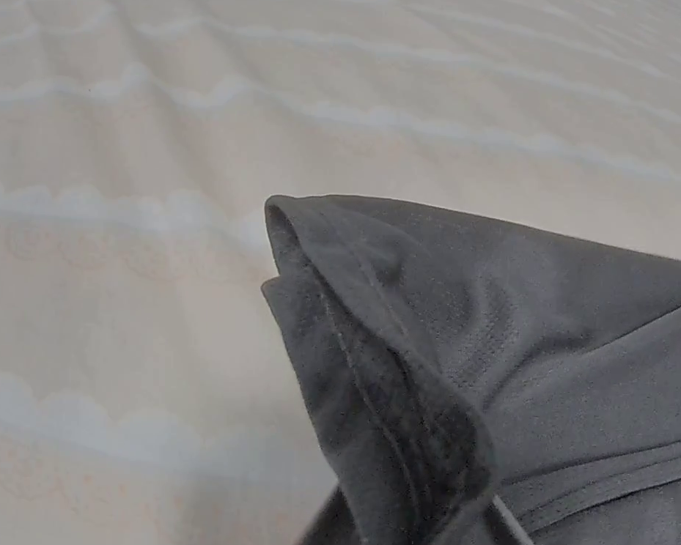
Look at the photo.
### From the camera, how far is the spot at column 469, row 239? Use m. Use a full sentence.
Seen from the camera, the spot at column 469, row 239 lies at a depth of 0.126 m.

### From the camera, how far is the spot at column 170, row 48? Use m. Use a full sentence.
Seen from the camera, the spot at column 170, row 48 lies at a depth of 0.194 m.

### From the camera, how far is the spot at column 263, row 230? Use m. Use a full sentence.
Seen from the camera, the spot at column 263, row 230 lies at a depth of 0.134 m.

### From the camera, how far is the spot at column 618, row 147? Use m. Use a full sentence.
Seen from the camera, the spot at column 618, row 147 lies at a depth of 0.182 m.

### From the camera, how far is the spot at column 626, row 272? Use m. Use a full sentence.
Seen from the camera, the spot at column 626, row 272 lies at a depth of 0.125 m.

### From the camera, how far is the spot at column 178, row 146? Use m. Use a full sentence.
Seen from the camera, the spot at column 178, row 146 lies at a depth of 0.153 m.

